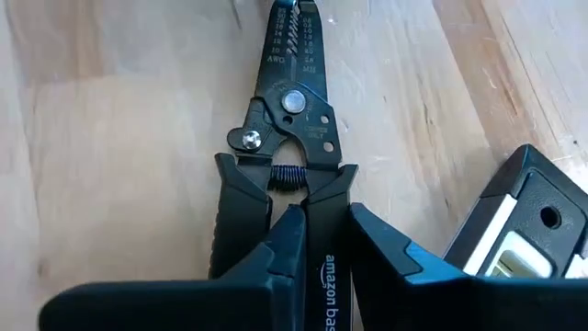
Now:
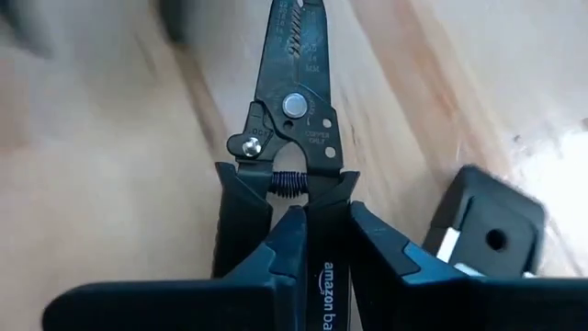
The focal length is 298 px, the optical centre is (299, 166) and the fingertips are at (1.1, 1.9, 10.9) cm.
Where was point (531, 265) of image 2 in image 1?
[581, 248]
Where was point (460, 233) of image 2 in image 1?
[517, 203]
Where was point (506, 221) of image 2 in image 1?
[561, 202]
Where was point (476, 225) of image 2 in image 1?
[531, 199]
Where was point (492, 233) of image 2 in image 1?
[547, 210]
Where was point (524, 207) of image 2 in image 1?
[576, 195]
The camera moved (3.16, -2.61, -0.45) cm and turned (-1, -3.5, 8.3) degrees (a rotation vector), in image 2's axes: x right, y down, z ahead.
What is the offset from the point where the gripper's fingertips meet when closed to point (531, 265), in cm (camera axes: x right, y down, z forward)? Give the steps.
In image 1: (581, 248)
Lens distortion: small
With the camera's turn undone = (581, 248) rotated by (1, 3.5, -8.3) degrees = (626, 202)
Shift in x = 626 − 531 = 95 px
Pixels from centre = 626 − 299 = 327 px
Depth = (focal length × move right − pixels from centre × move ahead) ÷ shift = (298 × 3.16 − 327 × (-0.45)) ÷ 95 = (941.68 − (-147.15)) ÷ 95 = 1088.83 ÷ 95 = 11.5 cm
Right of the camera ≈ 9.1 cm
Down from the camera ≈ 3.9 cm
From the fingertips = (right, down, depth) − fingertips = (9.1, 3.9, 11.5) − (1.1, 1.9, 10.9) = (8.0, 2.0, 0.6) cm
Between the fingers? no
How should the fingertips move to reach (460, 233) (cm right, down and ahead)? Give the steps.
In image 1: (517, 203)
Lens distortion: small
With the camera's turn undone = (517, 203) rotated by (1, 3.5, -8.3) degrees = (549, 165)
Shift in x = 549 − 460 = 89 px
Pixels from centre = 549 − 299 = 250 px
Depth = (focal length × move right − pixels from centre × move ahead) ÷ shift = (298 × 3.16 − 250 × (-0.45)) ÷ 89 = (941.68 − (-112.5)) ÷ 89 = 1054.18 ÷ 89 = 11.8 cm
Right of the camera = (x − centre x) × depth ÷ focal length = (460 − 299) × 11.8 ÷ 298 = 6.4 cm
Down from the camera = (y − centre y) × depth ÷ focal length = (233 − 166) × 11.8 ÷ 298 = 2.7 cm
From the fingertips = (right, down, depth) − fingertips = (6.4, 2.7, 11.8) − (1.1, 1.9, 10.9) = (5.3, 0.8, 0.9) cm
Between the fingers? no
